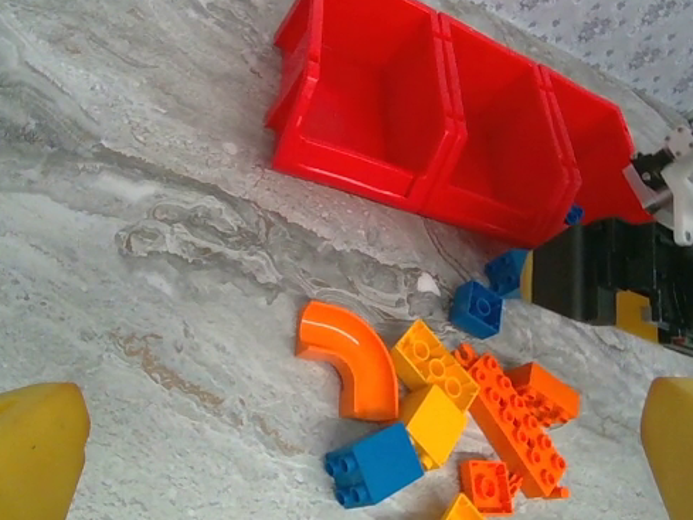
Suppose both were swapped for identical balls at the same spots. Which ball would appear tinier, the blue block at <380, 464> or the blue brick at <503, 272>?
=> the blue brick
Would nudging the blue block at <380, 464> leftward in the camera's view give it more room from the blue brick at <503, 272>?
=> yes
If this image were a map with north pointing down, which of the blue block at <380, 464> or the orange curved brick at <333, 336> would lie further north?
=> the blue block
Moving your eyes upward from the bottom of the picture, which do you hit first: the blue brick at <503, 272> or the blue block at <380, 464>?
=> the blue block
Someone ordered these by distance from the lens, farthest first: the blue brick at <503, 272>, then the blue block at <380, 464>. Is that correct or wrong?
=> correct
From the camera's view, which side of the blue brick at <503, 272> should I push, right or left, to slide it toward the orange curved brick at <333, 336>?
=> right
